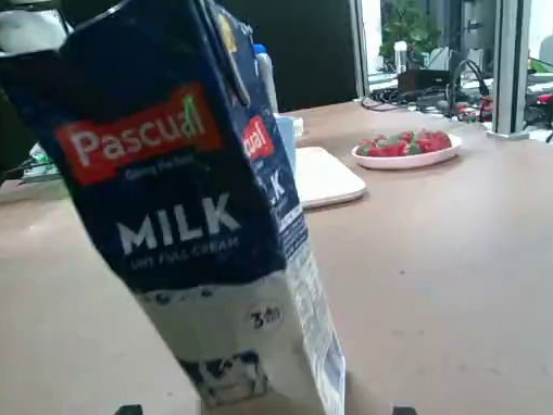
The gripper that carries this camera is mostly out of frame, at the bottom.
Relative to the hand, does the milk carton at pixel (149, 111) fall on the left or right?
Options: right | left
left
